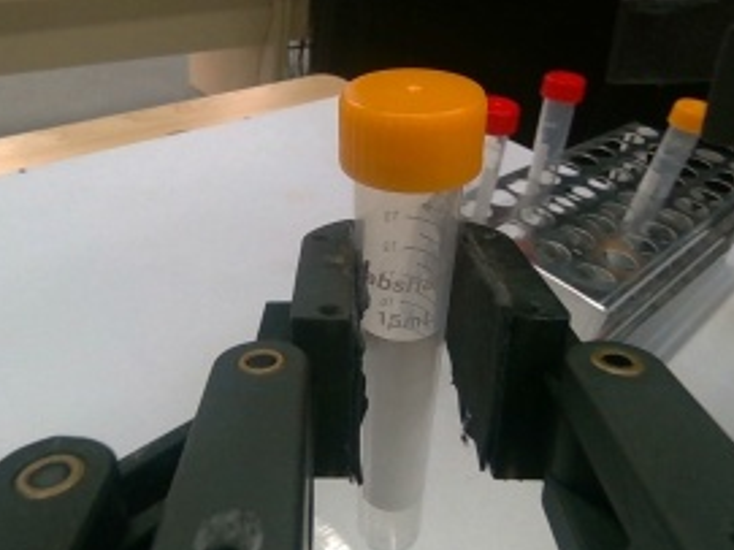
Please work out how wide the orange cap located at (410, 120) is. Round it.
About 2 centimetres.
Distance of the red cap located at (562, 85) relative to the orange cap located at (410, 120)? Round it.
About 28 centimetres.
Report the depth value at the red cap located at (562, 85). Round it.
About 31 centimetres.
